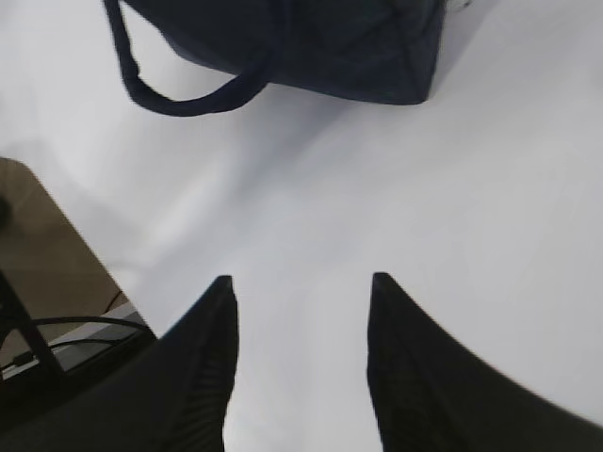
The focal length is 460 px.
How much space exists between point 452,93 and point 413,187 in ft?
0.262

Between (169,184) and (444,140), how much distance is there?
244 mm

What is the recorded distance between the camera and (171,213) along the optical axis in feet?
1.387

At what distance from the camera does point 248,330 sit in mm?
389

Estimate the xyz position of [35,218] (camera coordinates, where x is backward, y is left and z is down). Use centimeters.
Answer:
(-147.2, 84.8, 3.2)

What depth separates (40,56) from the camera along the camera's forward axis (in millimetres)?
489

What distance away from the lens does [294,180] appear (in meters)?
0.393

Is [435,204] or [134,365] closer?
[134,365]

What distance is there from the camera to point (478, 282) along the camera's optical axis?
1.121 feet

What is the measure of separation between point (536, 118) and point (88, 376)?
58.3 centimetres

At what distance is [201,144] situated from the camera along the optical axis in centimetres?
42.2

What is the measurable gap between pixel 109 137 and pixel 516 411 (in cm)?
45.5

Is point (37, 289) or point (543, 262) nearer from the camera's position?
point (543, 262)

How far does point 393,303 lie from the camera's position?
0.327ft

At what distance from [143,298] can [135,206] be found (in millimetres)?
85

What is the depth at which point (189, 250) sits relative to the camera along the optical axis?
1.356 feet

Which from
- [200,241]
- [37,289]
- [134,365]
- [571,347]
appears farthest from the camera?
[37,289]

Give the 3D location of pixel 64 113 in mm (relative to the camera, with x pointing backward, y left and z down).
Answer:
(-472, 242, -96)

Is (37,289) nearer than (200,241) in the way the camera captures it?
No

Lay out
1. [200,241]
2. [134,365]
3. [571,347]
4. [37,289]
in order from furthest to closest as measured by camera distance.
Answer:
[37,289] > [200,241] > [571,347] > [134,365]

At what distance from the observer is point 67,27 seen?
48.4 cm

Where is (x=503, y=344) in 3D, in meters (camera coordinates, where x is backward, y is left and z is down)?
(-0.332, -0.142, 0.096)

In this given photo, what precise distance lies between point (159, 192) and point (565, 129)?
33.8 cm
